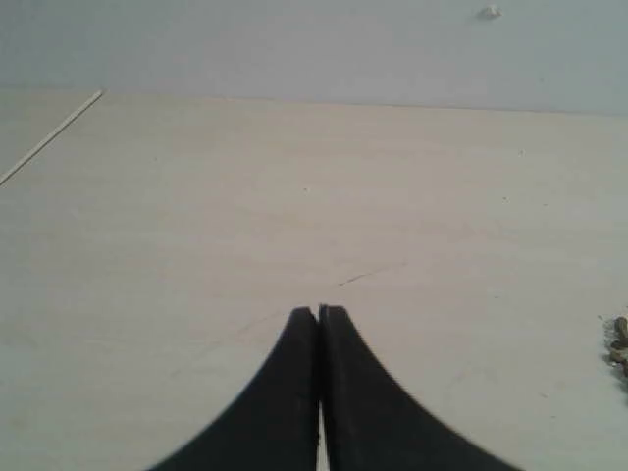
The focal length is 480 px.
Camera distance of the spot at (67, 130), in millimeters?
about 624mm
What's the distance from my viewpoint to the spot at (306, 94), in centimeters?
about 70.0cm
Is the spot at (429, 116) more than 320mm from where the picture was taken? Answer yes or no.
yes
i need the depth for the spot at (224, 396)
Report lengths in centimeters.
about 31.0cm
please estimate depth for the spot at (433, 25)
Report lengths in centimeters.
about 62.2cm
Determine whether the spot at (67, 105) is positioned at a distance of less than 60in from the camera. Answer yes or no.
yes
